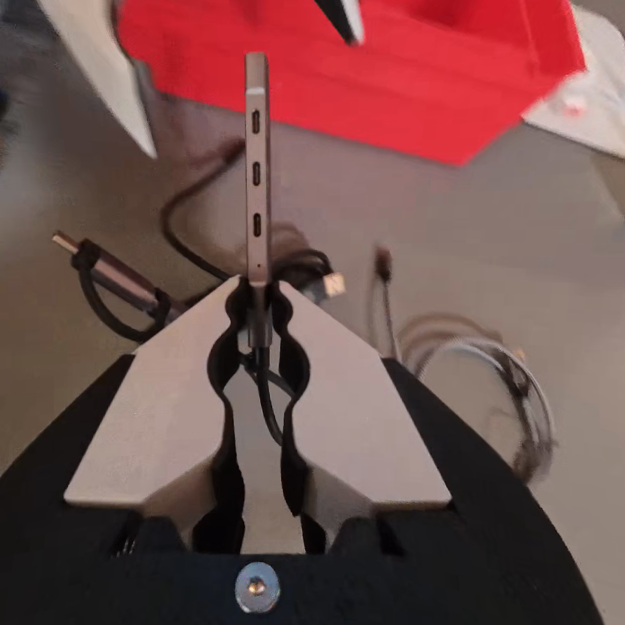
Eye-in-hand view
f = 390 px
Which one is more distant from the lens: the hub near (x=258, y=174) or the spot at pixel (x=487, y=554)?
The hub near (x=258, y=174)
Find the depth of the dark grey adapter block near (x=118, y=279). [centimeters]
~11.0 cm
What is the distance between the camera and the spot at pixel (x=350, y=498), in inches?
~2.6 in
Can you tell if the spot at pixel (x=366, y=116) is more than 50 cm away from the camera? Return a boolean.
False
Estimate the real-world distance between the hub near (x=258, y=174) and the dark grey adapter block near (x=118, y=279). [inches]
~2.4 in
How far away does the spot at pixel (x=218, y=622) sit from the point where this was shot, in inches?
~1.8 in
